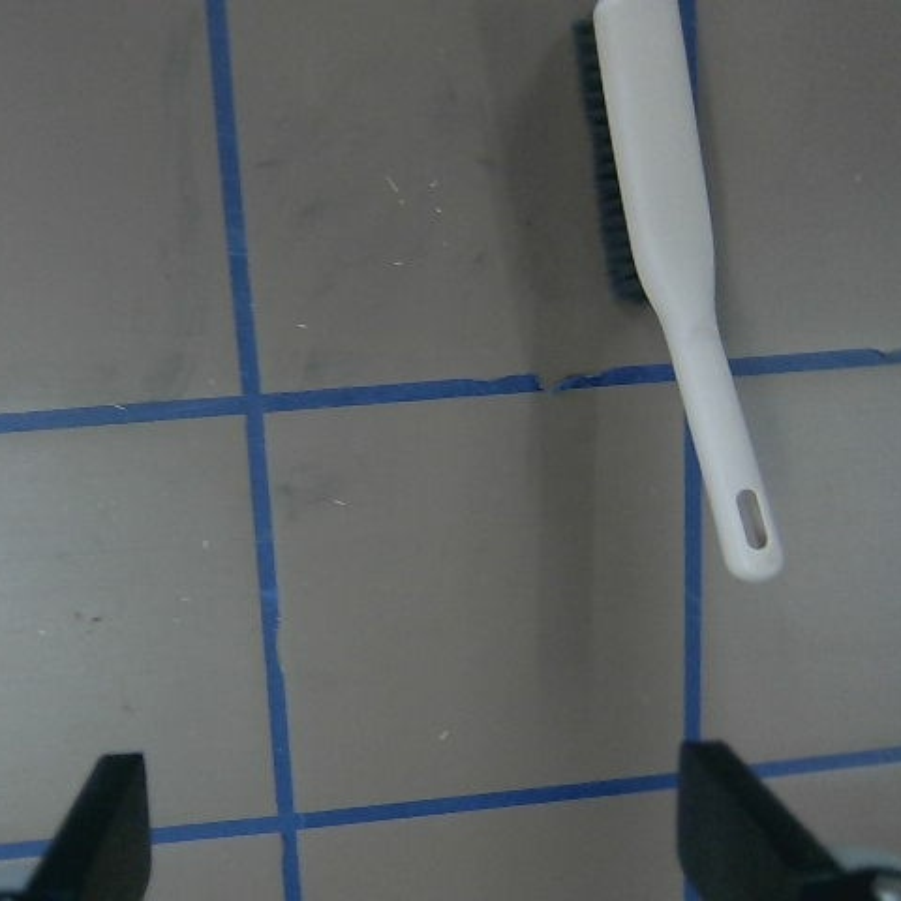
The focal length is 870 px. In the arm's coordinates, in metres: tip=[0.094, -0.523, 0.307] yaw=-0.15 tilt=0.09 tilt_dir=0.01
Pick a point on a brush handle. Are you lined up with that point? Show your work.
Brush handle: at (748, 535)
Where the gripper would land: (320, 511)
Gap right in the picture ~ 0.190 m
Gap up in the picture ~ -0.006 m
Picture right, in the arm's axes = (cos(yaw), sin(yaw)) = (cos(-0.15), sin(-0.15)) = (0.989, -0.149)
Picture up, in the arm's axes = (-sin(yaw), cos(yaw)) = (0.149, 0.989)
Move = gap right * picture right + gap up * picture up = 0.190 * (0.989, -0.149) + (-0.006) * (0.149, 0.989) = (0.187, -0.034) m
New position = tip + move = (0.094, -0.523) + (0.187, -0.034) = (0.281, -0.557) m
Length of the move = sqrt(0.187**2 + (-0.034)**2) = 0.190 m
Lined up (within 0.02 m)? 0.190 >= 0.02, so no
